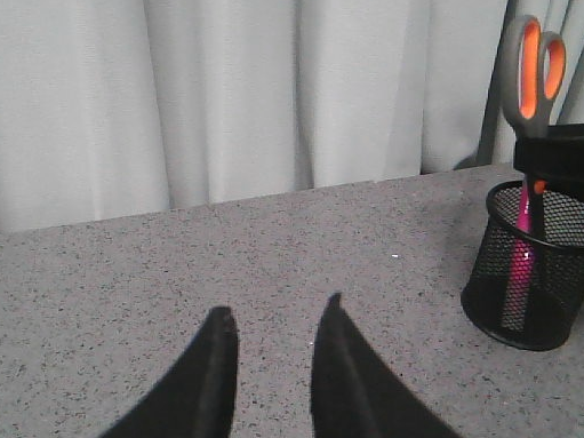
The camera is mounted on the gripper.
### Can you tell how far the point at (434, 299) is from the camera?
~468 millimeters

### Say the depth of the point at (40, 348).
~399 millimeters

### Is the point at (429, 134) in excess of 400 millimeters from the lens? Reply YES or NO.
YES

### What's the distance from my viewpoint to the point at (529, 148)?
~365 millimeters

### Please report the distance between the lens and the point at (540, 157).
~361 millimeters

### For the point at (398, 176) and the point at (396, 376), how much farther from the camera is the first?
~545 millimeters

### distance the point at (540, 157) and the point at (529, 148)
~9 millimeters

